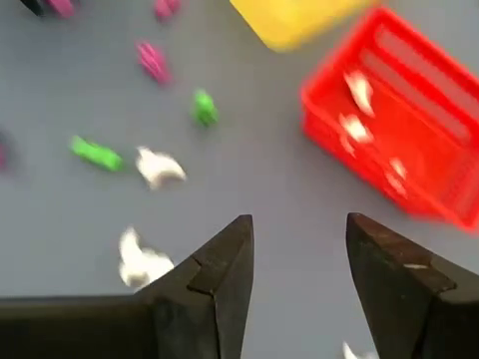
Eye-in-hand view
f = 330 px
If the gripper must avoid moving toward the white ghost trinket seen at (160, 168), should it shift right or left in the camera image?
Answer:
right
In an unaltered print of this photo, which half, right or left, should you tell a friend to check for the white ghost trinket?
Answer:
left
